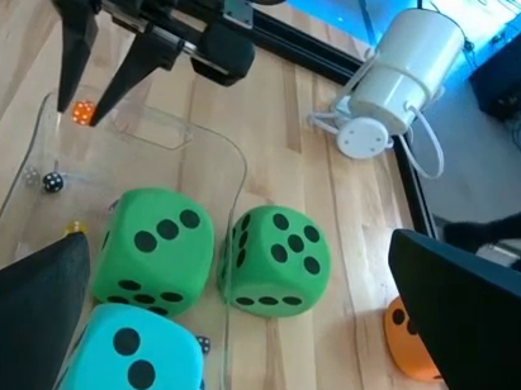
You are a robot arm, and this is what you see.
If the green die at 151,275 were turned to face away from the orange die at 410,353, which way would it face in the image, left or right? Left
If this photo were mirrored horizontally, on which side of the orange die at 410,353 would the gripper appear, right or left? Right
